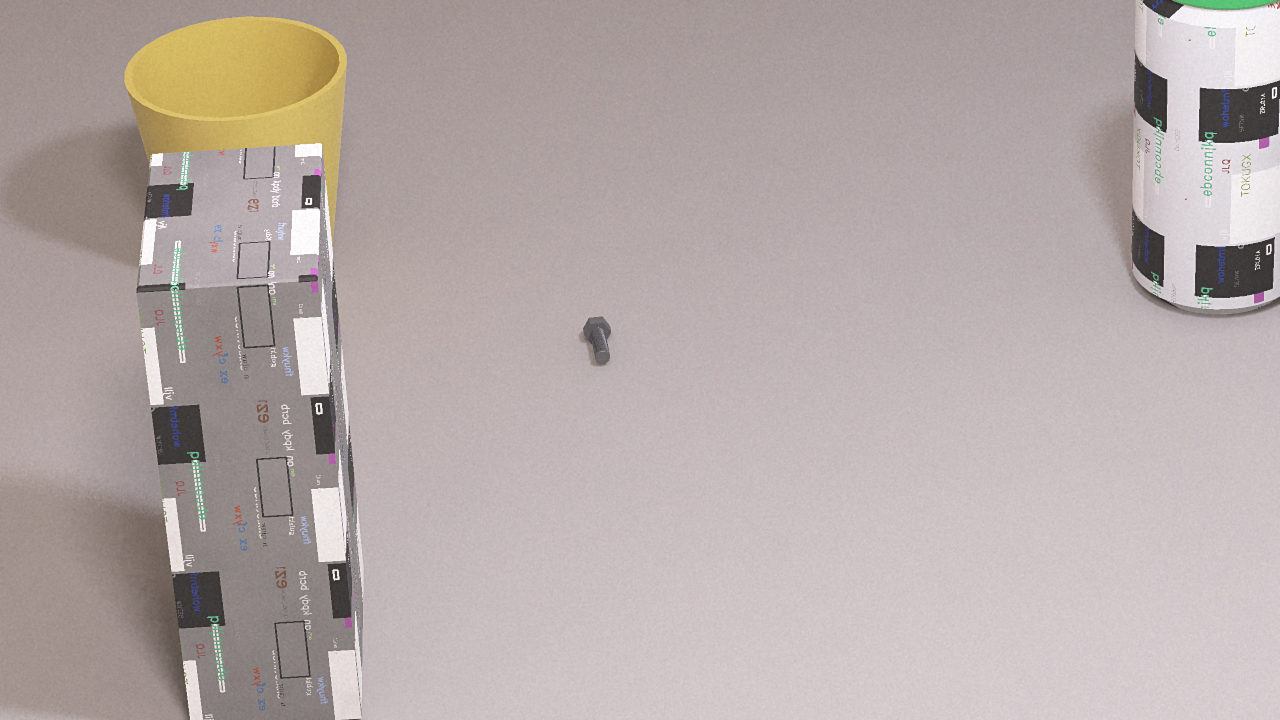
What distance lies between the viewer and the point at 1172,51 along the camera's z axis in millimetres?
1626

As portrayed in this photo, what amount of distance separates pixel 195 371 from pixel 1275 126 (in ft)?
1.517

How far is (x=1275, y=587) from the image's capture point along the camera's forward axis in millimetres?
1525

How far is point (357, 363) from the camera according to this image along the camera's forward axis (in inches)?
66.29

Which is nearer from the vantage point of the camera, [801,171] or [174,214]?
[174,214]

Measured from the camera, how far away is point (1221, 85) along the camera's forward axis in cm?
162.5

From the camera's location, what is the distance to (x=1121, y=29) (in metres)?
1.894

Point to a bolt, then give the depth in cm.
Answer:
[598, 337], 167.8 cm

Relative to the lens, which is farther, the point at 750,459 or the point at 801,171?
the point at 801,171

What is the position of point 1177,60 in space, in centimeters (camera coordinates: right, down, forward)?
(20.4, -11.3, 162.7)

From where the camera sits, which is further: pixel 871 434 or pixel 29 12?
pixel 29 12

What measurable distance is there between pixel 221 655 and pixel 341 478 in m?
0.075

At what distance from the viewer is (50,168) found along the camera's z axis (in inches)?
72.09

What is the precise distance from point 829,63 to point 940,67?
49mm

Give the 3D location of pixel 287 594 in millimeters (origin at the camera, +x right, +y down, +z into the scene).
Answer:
(-119, 79, 1454)

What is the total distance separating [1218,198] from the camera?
5.415 ft

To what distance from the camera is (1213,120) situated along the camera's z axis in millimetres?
1633

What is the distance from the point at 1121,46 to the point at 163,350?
0.618 metres
